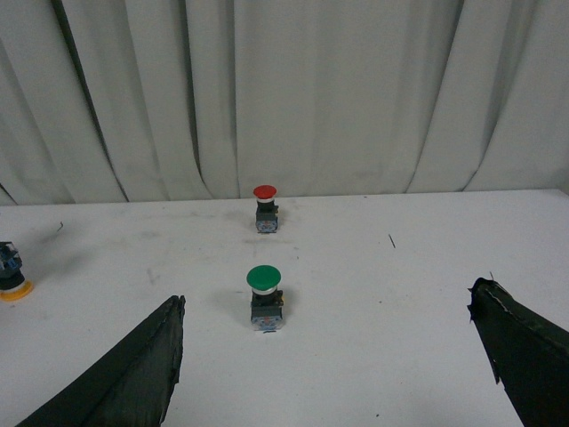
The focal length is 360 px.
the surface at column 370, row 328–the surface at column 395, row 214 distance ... 27.9 cm
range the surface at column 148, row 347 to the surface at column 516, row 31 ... 68.3 cm
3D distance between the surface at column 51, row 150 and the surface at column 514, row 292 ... 78.1 cm
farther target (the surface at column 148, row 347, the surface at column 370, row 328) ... the surface at column 370, row 328
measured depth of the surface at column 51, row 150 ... 63.6 cm
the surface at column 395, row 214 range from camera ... 64.5 cm
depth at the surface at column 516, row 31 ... 54.3 cm
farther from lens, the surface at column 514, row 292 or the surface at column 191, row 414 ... the surface at column 514, row 292
